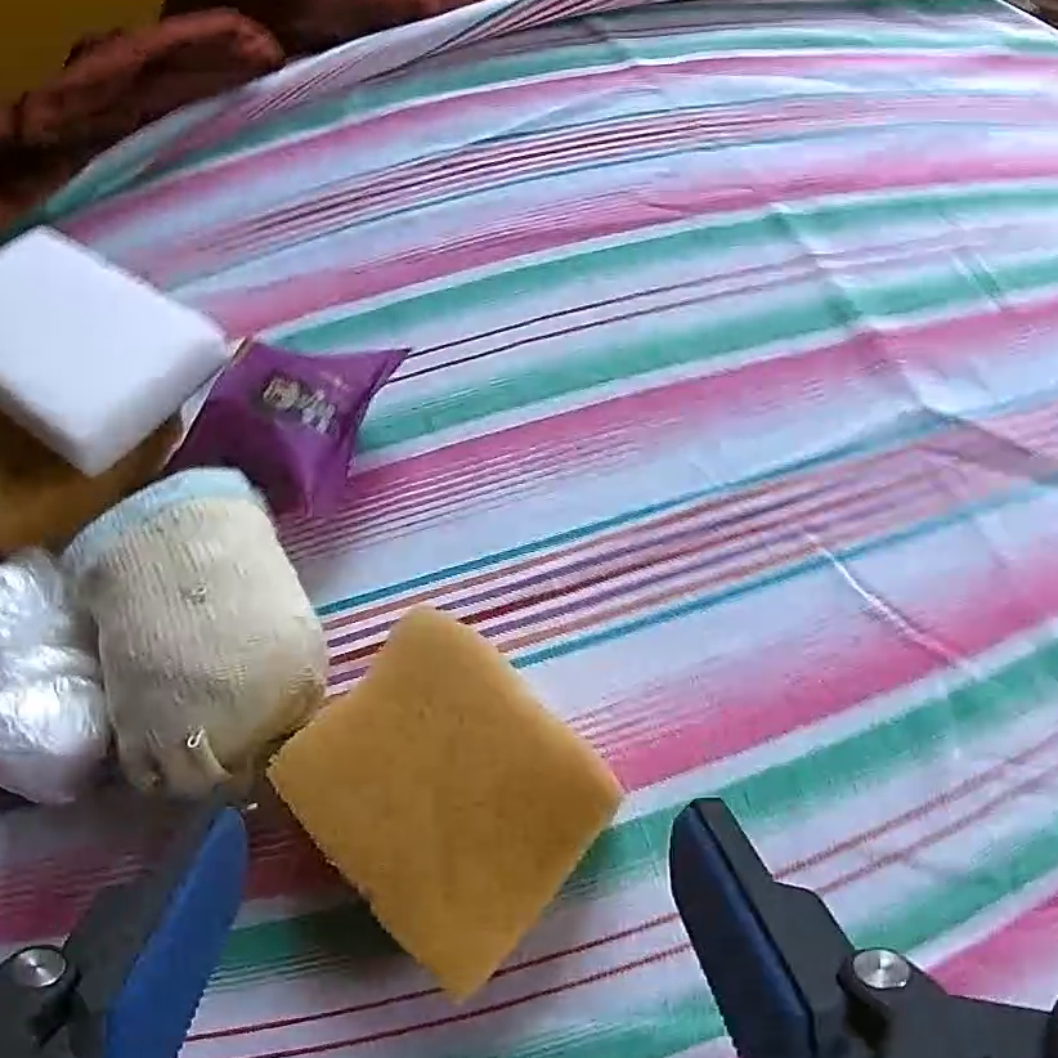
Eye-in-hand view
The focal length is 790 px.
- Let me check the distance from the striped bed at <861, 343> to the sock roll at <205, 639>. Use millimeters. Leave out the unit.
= 221
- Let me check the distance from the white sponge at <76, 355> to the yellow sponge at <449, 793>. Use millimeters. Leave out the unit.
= 160
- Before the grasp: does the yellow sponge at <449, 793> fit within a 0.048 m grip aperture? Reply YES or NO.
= NO
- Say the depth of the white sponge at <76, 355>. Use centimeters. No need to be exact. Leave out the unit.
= 20
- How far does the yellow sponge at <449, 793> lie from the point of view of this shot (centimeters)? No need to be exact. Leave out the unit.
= 16
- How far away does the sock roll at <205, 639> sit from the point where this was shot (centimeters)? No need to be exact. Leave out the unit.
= 17
